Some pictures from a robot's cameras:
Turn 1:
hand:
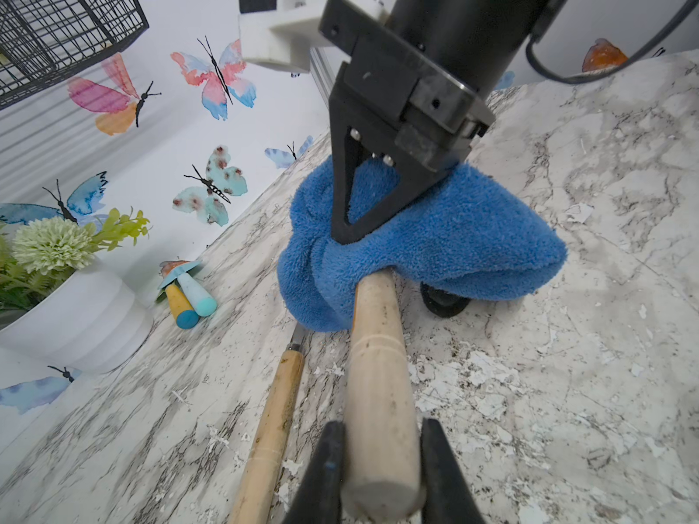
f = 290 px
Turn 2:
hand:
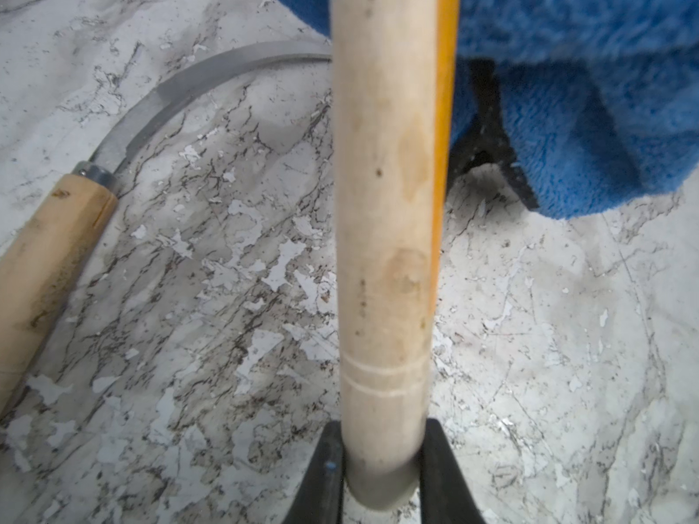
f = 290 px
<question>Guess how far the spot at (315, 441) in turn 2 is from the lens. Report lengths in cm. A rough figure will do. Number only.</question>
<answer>12</answer>
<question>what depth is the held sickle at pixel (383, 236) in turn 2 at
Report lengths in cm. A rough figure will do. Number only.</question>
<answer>5</answer>
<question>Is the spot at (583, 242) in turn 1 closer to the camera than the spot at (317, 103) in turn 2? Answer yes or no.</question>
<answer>No</answer>
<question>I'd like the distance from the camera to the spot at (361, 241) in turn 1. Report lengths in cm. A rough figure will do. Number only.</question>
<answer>16</answer>
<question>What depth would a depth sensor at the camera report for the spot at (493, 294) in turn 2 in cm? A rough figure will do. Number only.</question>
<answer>15</answer>
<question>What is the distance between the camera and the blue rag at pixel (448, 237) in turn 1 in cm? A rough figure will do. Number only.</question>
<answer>14</answer>
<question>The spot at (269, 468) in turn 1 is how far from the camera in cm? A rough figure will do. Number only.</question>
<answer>21</answer>
